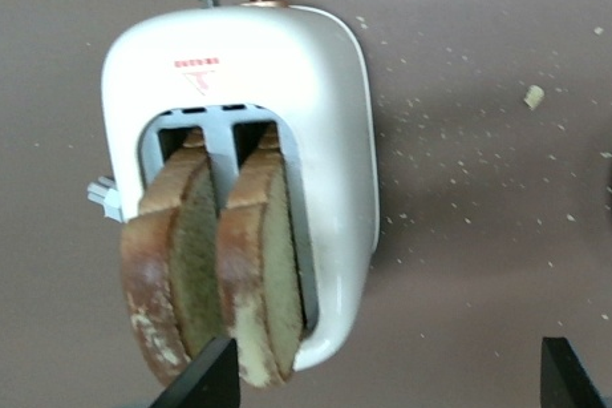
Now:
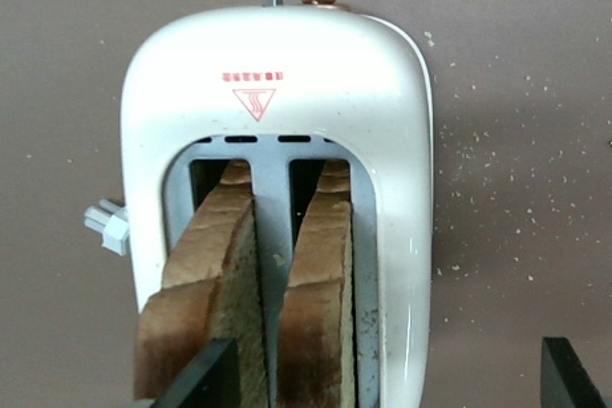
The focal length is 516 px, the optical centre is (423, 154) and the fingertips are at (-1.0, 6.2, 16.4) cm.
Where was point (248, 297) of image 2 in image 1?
[209, 227]
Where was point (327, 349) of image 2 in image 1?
[250, 244]
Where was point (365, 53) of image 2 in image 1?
[280, 39]
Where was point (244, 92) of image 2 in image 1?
[192, 74]
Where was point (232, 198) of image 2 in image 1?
[191, 155]
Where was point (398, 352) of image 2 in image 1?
[330, 267]
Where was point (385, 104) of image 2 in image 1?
[300, 78]
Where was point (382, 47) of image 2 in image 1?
[294, 33]
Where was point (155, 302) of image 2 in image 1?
[132, 221]
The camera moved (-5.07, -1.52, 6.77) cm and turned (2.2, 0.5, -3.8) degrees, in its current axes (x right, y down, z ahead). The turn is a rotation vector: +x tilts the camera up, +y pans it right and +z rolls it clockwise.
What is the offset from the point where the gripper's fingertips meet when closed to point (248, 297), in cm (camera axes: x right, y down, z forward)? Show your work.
In image 1: (209, 227)
Lens distortion: small
Without the rotation = (209, 227) rotated by (-2.2, -0.5, 3.8) degrees = (197, 233)
Disparity in y = 233 - 297 = -64 px
Pixels from centre = 233 - 154 = 79 px
Depth = (focal length · move down - pixels from centre · move ahead) / disparity = (516 · (-1.52) - 79 · 6.77) / (-64) = (-784.32 - 534.83) / (-64) = -1319.15 / (-64) = 20.6 cm
Right of the camera = (x - centre x) · depth / focal length = (248 - 423) · 20.6 / 516 = -7.0 cm
Down from the camera = (y - centre y) · depth / focal length = (297 - 154) · 20.6 / 516 = 5.7 cm
Offset = (right, down, depth) - fingertips = (-7.0, 5.7, 20.6) - (-1.0, 6.2, 16.4) = (-6.0, -0.5, 4.2) cm
Would closing now pinch that exact spot? no
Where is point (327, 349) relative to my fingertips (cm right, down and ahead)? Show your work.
In image 1: (250, 244)
Lens distortion: small
Without the rotation = (250, 244) rotated by (-2.2, -0.5, 3.8) degrees = (237, 253)
Disparity in y = 253 - 349 = -96 px
Pixels from centre = 253 - 154 = 99 px
Depth = (focal length · move down - pixels from centre · move ahead) / disparity = (516 · (-1.52) - 99 · 6.77) / (-96) = (-784.32 - 670.23) / (-96) = -1454.55 / (-96) = 15.2 cm
Right of the camera = (x - centre x) · depth / focal length = (327 - 423) · 15.2 / 516 = -2.8 cm
Down from the camera = (y - centre y) · depth / focal length = (349 - 154) · 15.2 / 516 = 5.7 cm
Offset = (right, down, depth) - fingertips = (-2.8, 5.7, 15.2) - (-1.0, 6.2, 16.4) = (-1.8, -0.5, -1.2) cm
Would closing now pinch that exact spot? yes
